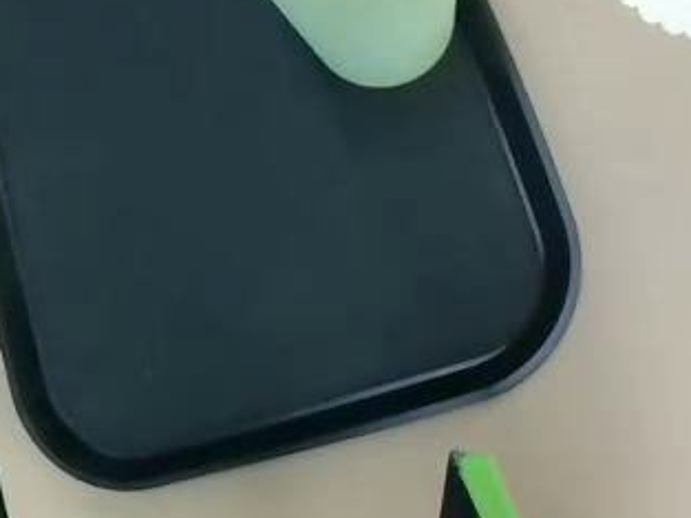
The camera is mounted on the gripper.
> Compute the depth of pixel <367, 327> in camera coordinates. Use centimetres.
33.9 cm
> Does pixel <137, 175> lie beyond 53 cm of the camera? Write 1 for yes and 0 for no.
0
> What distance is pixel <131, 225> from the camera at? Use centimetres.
36.0 cm
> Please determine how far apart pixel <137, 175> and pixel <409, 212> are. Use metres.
0.127 m
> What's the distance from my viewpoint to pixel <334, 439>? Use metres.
0.330 m
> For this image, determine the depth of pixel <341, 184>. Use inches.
13.6 in
